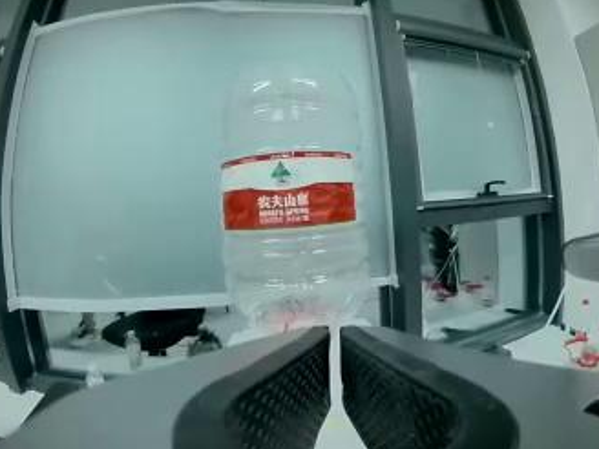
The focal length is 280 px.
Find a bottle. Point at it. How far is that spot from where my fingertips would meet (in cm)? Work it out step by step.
Where the fingertips would meet: pixel (346, 319), depth ≈ 11.0 cm
Bottle: pixel (293, 210), depth ≈ 35.1 cm
Ahead = object depth - fingertip depth = 35.1 - 11.0 = 24.1 cm
Right of the fingertips ≈ -5.2 cm
Down from the fingertips ≈ -3.0 cm
Straight-line distance = sqrt(ahead^2 + right^2 + down^2) = sqrt(24.1^2 + (-5.2)^2 + (-3.0)^2) = 24.8 cm
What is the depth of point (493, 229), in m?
1.600
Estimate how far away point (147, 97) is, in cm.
91.0
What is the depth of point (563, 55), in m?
1.054
